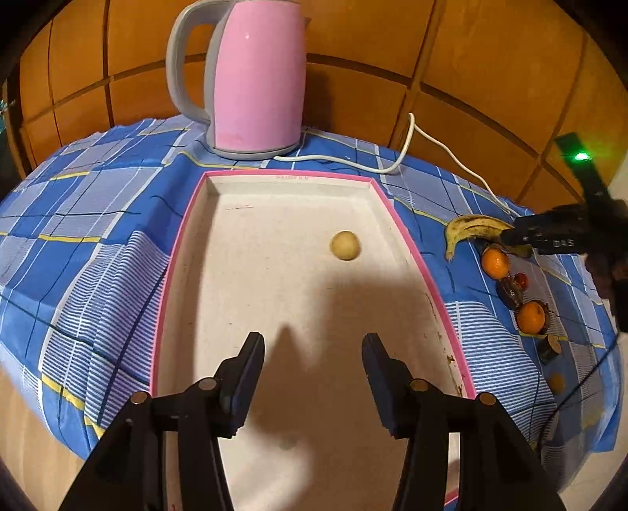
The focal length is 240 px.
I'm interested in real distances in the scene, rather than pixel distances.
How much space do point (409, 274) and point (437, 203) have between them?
20.4 centimetres

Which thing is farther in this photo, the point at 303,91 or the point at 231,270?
the point at 303,91

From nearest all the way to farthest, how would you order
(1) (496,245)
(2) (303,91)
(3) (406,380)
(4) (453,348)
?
(3) (406,380) → (4) (453,348) → (1) (496,245) → (2) (303,91)

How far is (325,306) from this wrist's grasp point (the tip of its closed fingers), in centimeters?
4.8

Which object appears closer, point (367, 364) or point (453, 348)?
point (367, 364)

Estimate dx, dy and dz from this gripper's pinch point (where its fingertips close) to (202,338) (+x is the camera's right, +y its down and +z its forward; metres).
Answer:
(-0.073, 0.008, 0.014)

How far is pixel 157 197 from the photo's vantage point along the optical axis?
0.19 m

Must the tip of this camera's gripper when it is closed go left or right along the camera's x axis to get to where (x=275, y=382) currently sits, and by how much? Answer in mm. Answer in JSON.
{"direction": "left", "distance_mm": 22}

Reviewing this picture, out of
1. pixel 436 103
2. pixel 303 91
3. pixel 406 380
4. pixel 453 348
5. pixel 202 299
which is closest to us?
pixel 406 380

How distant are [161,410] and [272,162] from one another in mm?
310

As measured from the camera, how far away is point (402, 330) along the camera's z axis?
0.566 ft

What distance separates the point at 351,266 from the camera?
205 millimetres

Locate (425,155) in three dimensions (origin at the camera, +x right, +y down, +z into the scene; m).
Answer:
(0.243, -0.253, 0.430)

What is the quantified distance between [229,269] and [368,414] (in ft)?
0.48

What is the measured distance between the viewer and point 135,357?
0.12m

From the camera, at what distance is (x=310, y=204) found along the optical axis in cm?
24.9

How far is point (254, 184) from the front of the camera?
0.24 meters

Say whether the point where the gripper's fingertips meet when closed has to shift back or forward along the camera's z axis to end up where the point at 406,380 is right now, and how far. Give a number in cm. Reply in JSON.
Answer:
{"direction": "back", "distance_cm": 5.2}

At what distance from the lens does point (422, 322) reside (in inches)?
6.77

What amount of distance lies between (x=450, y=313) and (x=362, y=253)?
95mm

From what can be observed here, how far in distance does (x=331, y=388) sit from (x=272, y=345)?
0.05 m

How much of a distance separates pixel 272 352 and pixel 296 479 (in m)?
0.08

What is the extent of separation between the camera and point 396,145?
43.9cm

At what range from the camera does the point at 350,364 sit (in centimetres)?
15.0

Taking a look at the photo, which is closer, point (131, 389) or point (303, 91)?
point (131, 389)

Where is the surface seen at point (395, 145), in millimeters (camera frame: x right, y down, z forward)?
(178, -272, 439)

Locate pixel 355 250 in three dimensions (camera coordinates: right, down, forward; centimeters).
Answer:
(3.7, -2.0, 20.2)
